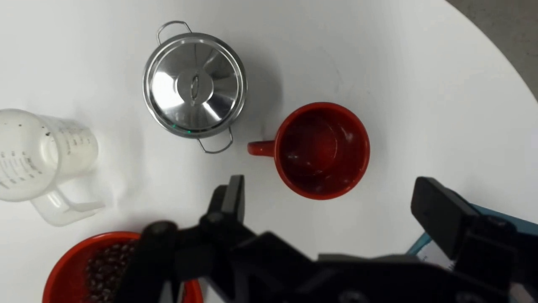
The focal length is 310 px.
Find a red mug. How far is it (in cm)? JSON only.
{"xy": [323, 152], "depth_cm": 36.4}
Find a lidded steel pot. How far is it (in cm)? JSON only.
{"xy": [195, 86], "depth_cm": 29.3}
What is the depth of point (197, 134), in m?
0.296
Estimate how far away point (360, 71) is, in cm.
36.3
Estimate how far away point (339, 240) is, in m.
0.379
